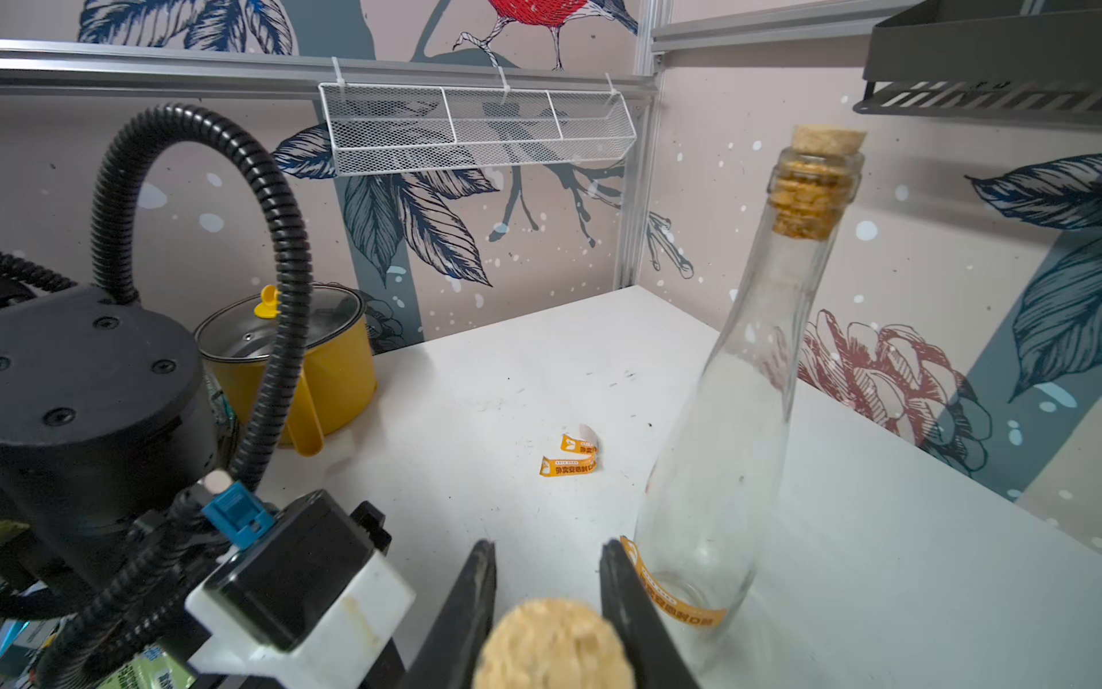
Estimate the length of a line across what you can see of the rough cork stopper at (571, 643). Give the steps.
Physical size ≈ 2.4 cm
Edge pixels: (485, 643), (621, 643)
Size in the image = 621 - 485 = 136 px
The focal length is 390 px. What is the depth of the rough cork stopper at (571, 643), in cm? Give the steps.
Distance = focal length · physical size / size in the image = 390 · 2.4 / 136 = 6.9 cm
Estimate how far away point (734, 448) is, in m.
0.188
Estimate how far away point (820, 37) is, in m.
0.454
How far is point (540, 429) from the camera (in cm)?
48.0
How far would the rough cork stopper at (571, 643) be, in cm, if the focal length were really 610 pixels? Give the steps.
Distance = focal length · physical size / size in the image = 610 · 2.4 / 136 = 10.8 cm
